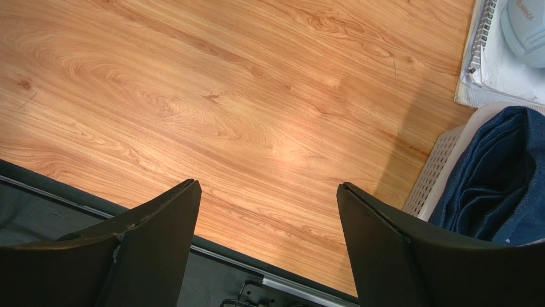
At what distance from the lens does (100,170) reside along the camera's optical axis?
0.407m

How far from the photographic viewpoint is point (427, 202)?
0.319 meters

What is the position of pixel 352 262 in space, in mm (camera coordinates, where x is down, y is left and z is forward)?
(49, -37, 122)

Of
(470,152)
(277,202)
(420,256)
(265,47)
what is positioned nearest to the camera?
(420,256)

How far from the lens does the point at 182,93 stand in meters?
0.397

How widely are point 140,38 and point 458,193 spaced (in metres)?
0.443

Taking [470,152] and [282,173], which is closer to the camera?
[470,152]

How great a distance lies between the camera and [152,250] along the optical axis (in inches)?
3.57

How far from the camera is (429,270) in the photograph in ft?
0.206

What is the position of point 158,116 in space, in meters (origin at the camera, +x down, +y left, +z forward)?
(-0.053, 0.162, 0.399)

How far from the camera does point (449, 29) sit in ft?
1.304

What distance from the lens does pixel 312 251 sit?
434mm

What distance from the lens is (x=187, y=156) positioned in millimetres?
408

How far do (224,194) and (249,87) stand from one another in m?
0.163

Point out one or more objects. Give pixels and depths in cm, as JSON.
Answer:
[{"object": "wooden floor", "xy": [265, 191], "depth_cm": 41.9}]

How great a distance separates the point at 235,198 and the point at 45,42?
34.7 cm

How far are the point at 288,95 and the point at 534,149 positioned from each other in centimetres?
27.8

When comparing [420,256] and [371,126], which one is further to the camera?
[371,126]
